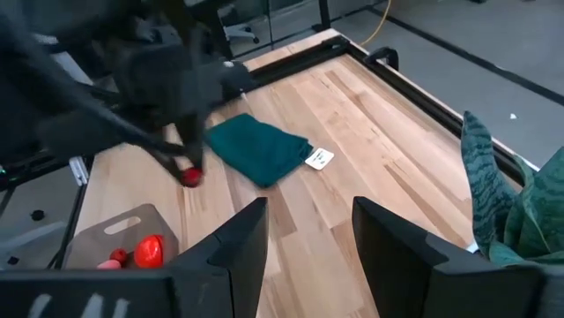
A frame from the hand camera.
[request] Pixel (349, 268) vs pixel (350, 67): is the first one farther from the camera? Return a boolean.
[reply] False
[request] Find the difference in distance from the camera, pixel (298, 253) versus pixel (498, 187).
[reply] Around 17.2 centimetres.
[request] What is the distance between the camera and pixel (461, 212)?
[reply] Around 40.4 centimetres.
